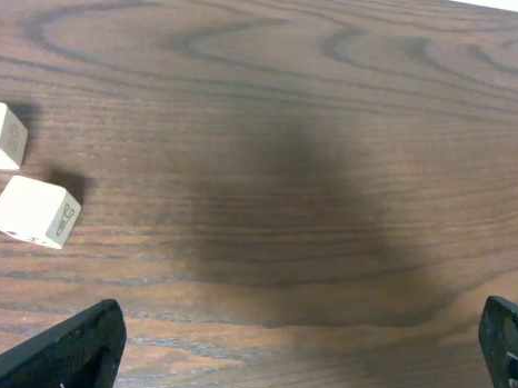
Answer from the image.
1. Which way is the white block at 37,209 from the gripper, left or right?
left
